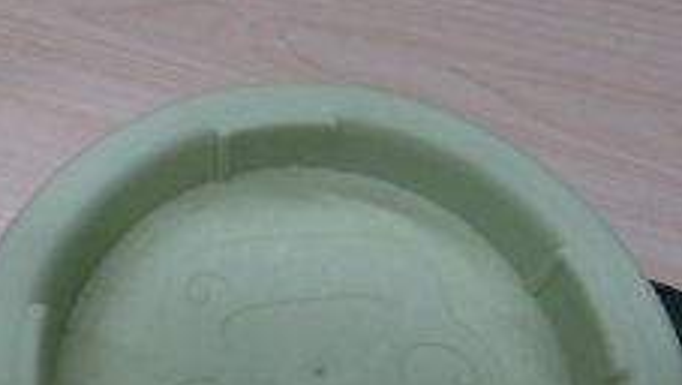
Looking at this photo, what's the depth of pixel (253,181)? Give it in centimetres. Number only. Answer: 8.3
Now find how far pixel (253,181) is from pixel (250,151). Give it in centimetres. Number only. Answer: 0.4
How far back from the lens is pixel (250,151)? Give it in centimetres. Number only. Answer: 8.2
